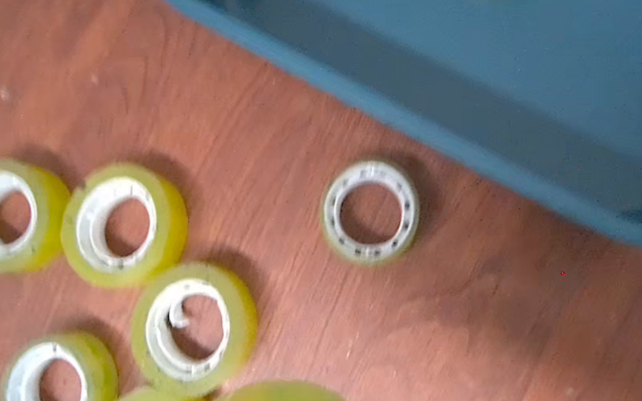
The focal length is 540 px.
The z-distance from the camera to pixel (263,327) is 23.1 centimeters.
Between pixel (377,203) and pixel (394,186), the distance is 1.6 centimeters.
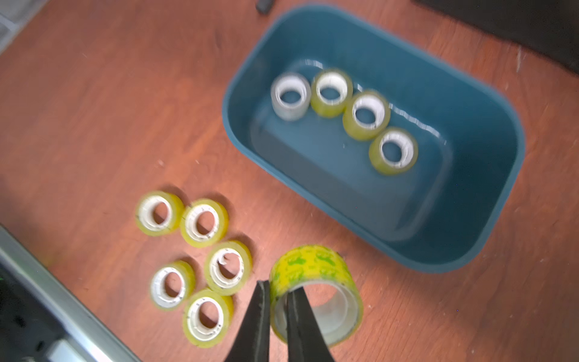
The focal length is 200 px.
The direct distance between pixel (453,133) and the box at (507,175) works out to 7.2 centimeters.
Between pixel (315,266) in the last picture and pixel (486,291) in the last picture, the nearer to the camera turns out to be pixel (315,266) in the last picture.
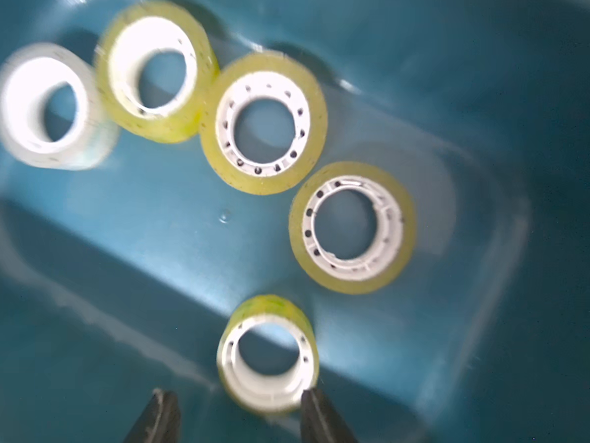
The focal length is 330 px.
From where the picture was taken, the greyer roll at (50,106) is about 13.5 centimeters away.
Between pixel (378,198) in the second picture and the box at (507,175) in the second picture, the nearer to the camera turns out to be the box at (507,175) in the second picture.
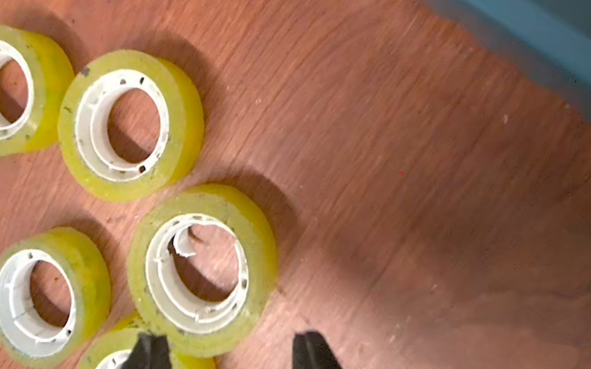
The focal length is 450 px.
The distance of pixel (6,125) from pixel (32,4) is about 4.6 centimeters.
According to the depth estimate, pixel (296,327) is 16.0 centimeters from the camera.
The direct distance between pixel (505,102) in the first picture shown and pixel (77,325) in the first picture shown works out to 20.5 centimeters.
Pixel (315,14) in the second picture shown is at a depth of 20.6 centimeters.
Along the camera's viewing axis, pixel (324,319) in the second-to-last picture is 14.6 centimeters out.
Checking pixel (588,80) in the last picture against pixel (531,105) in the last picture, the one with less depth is pixel (588,80) in the last picture.
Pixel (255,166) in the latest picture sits 15.4 centimeters from the camera.
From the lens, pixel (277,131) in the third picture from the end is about 24.5 centimeters away.
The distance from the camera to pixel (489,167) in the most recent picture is 14.4 centimeters.
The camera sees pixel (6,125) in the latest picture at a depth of 16.1 centimeters.
